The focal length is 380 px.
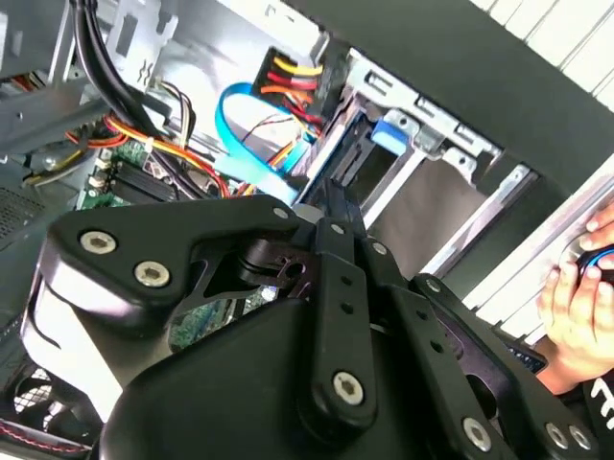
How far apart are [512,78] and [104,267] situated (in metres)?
0.160

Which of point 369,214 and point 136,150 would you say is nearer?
point 369,214

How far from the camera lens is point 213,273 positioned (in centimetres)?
10.4

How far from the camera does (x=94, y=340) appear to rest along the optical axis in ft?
0.220

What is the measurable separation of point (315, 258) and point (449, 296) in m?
0.048

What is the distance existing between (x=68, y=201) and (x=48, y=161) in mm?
41

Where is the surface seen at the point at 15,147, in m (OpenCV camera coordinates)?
(-0.160, -0.045, 0.206)

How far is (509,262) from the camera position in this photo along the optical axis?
403 millimetres

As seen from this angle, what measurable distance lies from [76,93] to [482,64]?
24.3cm

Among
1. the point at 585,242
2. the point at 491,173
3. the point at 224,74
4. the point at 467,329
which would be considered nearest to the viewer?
the point at 467,329

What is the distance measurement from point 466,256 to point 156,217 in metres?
0.156

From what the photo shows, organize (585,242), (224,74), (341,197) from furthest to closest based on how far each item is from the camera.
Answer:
(585,242) > (224,74) > (341,197)

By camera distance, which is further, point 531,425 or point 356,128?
point 356,128

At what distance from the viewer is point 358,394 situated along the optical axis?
0.064 meters

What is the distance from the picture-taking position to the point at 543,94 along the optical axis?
6.02 inches

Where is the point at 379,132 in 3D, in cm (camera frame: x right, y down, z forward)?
(3.3, -4.3, 17.3)

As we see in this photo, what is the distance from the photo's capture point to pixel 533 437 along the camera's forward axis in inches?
3.09

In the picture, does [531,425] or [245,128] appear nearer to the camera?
[531,425]

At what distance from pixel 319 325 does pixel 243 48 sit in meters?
0.288

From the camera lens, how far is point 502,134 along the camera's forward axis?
161 millimetres

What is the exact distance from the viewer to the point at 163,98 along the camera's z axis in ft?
1.074

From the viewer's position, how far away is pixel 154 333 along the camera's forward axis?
7.3 centimetres

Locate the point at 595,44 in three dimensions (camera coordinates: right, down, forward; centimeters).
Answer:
(22.7, -14.4, 29.5)
